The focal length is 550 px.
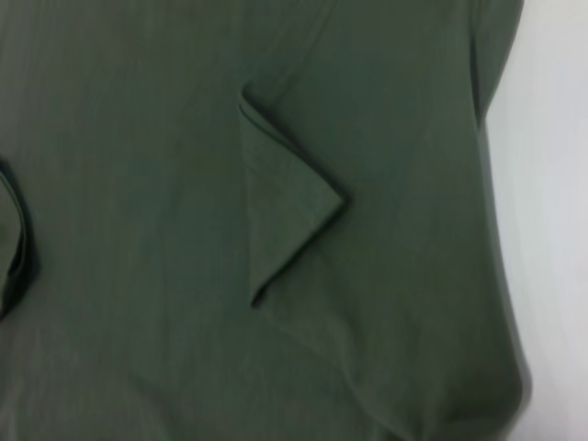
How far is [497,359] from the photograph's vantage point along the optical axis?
0.687 ft

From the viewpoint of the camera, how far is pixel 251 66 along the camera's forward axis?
31.4cm

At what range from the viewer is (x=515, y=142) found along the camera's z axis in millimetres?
228

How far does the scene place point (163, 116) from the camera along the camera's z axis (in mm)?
346

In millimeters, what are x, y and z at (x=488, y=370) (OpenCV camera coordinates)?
(71, 56, 210)

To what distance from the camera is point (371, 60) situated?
0.269 metres

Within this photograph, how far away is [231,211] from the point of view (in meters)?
0.297

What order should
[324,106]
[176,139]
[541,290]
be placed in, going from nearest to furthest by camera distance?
[541,290] < [324,106] < [176,139]

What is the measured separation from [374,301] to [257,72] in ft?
0.488

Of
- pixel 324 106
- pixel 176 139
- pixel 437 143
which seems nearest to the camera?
pixel 437 143

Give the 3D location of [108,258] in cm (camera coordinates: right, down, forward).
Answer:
(-11.7, 2.2, 34.2)

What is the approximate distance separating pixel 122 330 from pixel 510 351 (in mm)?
212

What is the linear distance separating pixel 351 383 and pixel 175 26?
0.252 m

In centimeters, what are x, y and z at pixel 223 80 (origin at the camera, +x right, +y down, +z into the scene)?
(-4.4, -8.2, 32.4)

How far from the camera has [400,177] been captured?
244 millimetres

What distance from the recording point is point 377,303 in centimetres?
23.7

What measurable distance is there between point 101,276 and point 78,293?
0.072 ft

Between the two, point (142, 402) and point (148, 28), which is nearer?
point (142, 402)

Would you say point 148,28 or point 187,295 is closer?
point 187,295

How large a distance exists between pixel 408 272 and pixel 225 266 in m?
0.101

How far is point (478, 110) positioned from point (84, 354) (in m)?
0.257

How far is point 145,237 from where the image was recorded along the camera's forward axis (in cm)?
32.9
